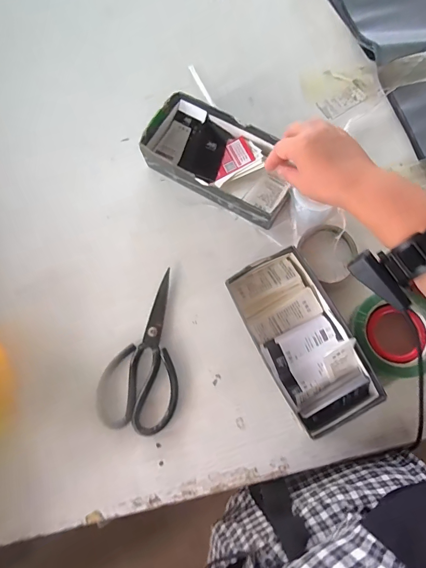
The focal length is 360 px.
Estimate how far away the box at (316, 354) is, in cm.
46.0
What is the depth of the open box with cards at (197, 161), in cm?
52.4
